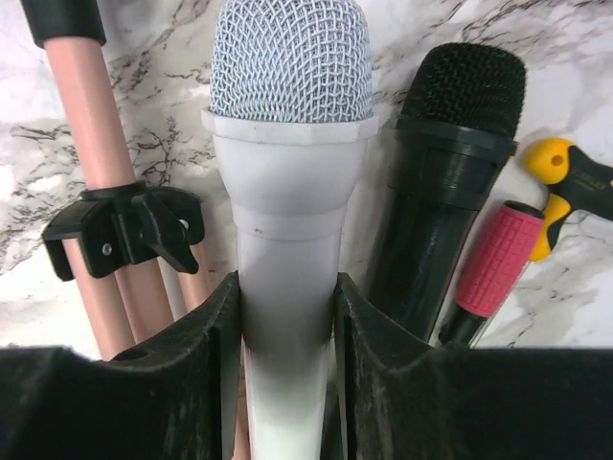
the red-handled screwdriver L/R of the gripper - Right
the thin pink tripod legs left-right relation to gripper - Left
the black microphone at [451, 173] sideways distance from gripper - Right by 6 cm
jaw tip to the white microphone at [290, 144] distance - 7 cm
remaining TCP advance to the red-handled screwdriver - 2 cm
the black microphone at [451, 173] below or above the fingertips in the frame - Above
